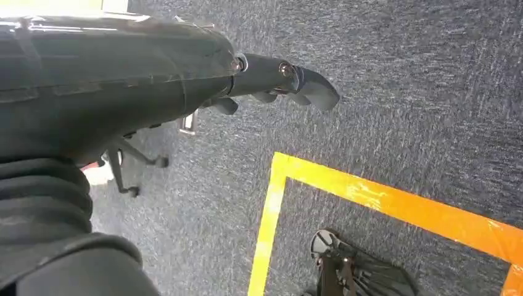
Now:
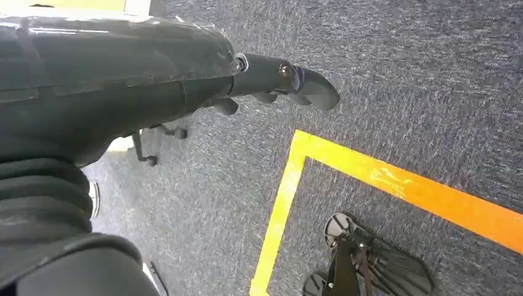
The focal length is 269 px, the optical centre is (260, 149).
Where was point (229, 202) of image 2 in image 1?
[215, 228]
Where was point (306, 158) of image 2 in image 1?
[287, 178]
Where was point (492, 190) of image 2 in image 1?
[456, 196]
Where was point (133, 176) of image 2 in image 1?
[114, 209]
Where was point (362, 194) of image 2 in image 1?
[342, 209]
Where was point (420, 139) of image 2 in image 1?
[389, 154]
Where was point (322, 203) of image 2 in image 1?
[306, 222]
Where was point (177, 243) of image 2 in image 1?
[165, 275]
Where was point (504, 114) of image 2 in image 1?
[457, 126]
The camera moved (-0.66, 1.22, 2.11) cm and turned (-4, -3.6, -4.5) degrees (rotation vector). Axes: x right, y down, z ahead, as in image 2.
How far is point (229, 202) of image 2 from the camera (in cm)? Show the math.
Same point in image 1: (215, 228)
Lens distortion: small
Without the rotation = (215, 228) rotated by (4, 3.6, 4.5) degrees = (228, 204)
Shift in y = 204 - 202 = 2 px, too small to triangulate
Estimated depth ≈ 85.0 cm
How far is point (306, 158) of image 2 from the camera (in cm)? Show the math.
Same point in image 1: (287, 178)
Lens distortion: small
Without the rotation = (287, 178) rotated by (4, 3.6, 4.5) degrees = (302, 162)
Shift in x = 302 - 306 = -4 px, too small to triangulate
Estimated depth ≈ 64.5 cm
